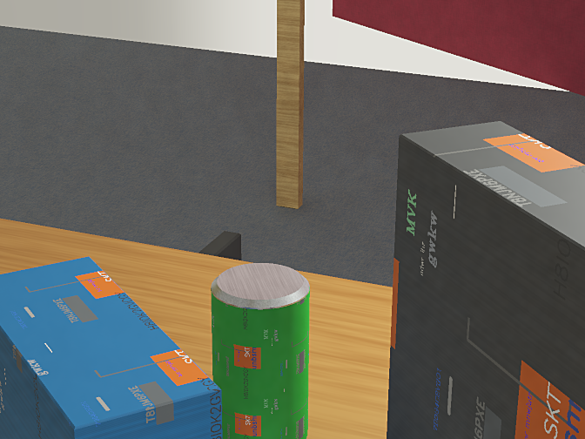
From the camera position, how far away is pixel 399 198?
1.848ft

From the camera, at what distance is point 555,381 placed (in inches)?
18.29

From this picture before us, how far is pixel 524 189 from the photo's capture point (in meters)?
0.489

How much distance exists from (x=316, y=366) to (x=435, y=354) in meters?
0.417

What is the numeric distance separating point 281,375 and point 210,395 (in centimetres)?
29.9

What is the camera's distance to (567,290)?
1.472ft

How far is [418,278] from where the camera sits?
1.828ft

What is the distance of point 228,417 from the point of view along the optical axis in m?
0.829

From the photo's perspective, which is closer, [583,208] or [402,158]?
[583,208]

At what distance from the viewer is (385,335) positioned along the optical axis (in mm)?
1011

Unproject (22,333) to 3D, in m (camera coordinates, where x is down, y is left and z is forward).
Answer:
(0.052, 0.124, 0.563)

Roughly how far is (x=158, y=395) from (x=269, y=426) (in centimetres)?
32.1

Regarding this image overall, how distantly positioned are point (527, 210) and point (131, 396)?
0.180 metres

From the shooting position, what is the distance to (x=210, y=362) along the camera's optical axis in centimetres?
96.8

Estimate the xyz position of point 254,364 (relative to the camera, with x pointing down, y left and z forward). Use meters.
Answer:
(0.095, 0.025, 0.805)

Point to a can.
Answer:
(261,351)

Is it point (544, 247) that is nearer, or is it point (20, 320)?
point (544, 247)

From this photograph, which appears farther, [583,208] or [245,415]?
[245,415]
